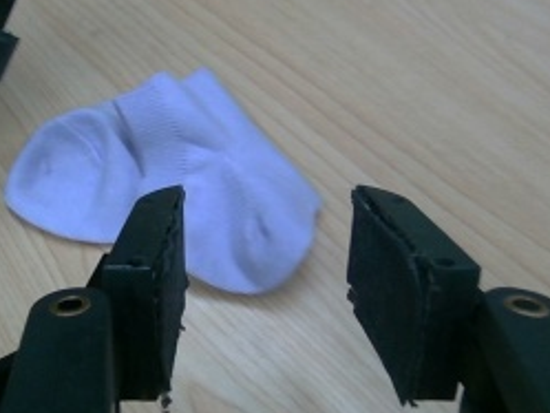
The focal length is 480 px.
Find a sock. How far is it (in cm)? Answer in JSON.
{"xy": [168, 135], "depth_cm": 18.8}
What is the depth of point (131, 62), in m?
0.251
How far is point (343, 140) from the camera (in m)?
0.215
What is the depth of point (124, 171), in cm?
19.6
